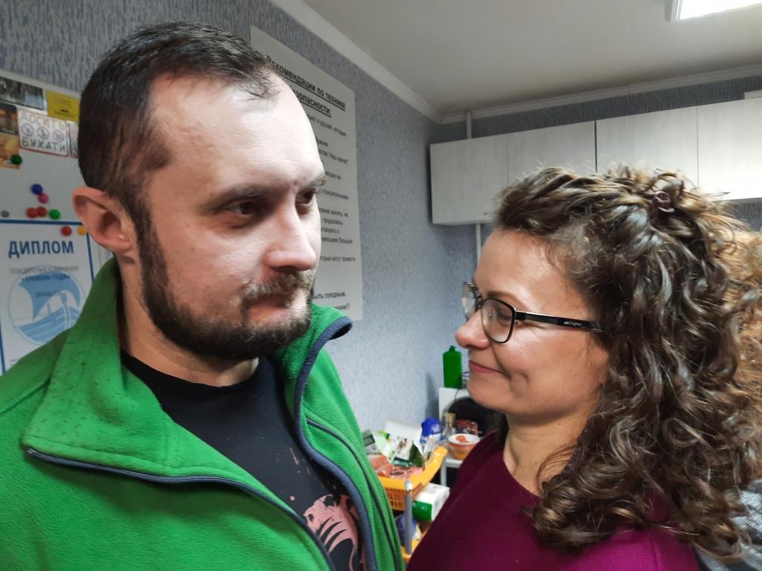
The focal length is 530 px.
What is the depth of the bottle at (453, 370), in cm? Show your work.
Opposite edges: (451, 345), (453, 388)
Physical size ~ 21.3 cm
Apparent size = sqrt((453 - 451)**2 + (388 - 345)**2) = 43 px
Depth = focal length * physical size / apparent size = 530 * 21.3 / 43 = 262.5 cm
